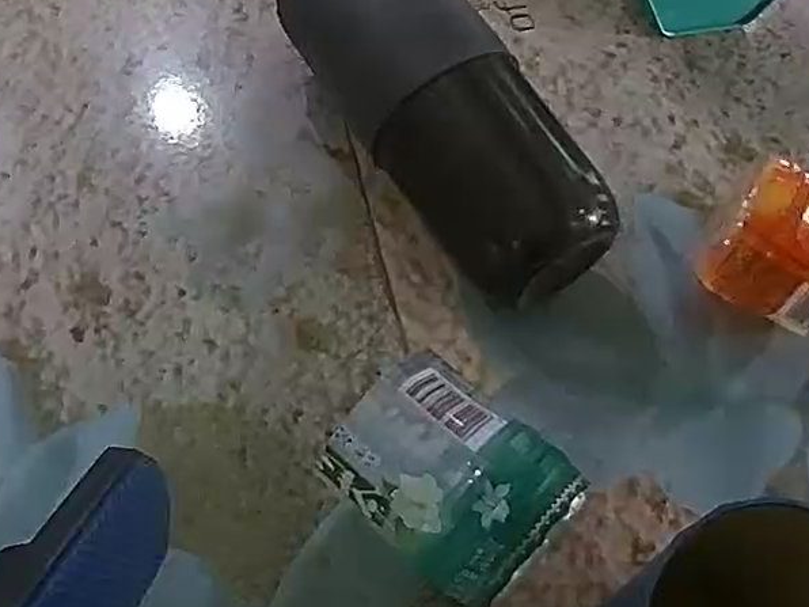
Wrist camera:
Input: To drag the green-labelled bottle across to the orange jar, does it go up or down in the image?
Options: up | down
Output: up
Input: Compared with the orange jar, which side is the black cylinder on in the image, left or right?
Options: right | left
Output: left
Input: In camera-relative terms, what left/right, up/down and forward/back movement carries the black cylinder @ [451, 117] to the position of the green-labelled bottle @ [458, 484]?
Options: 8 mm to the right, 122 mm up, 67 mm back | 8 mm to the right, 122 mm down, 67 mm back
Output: 8 mm to the right, 122 mm down, 67 mm back
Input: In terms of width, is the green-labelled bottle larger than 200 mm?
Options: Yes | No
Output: No
